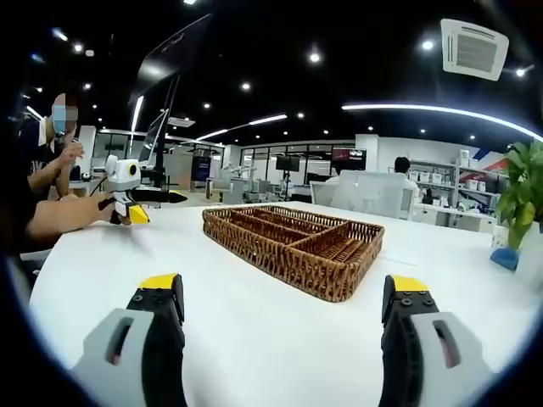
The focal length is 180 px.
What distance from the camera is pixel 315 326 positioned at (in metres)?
0.128

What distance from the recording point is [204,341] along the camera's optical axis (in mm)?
100

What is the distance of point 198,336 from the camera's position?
0.104 m

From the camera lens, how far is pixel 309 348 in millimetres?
106

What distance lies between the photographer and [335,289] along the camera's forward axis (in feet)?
0.520

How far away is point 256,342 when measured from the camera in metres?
0.111

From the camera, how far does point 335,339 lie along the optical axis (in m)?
0.113

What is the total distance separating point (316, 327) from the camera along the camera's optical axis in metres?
0.127

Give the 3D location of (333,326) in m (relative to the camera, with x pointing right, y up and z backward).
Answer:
(0.048, -0.117, -0.127)

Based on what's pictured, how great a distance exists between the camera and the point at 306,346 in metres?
0.109
